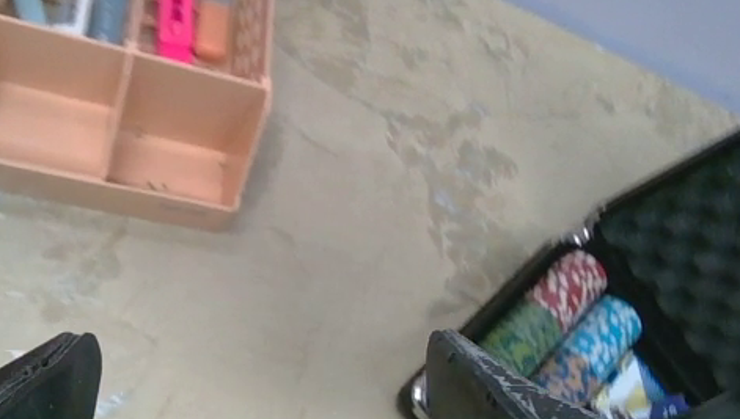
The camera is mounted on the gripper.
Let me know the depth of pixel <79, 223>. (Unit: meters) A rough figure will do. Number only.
0.40
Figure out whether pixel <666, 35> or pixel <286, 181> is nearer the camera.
pixel <286, 181>
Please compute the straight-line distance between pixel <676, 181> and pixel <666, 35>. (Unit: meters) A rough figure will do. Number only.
0.26
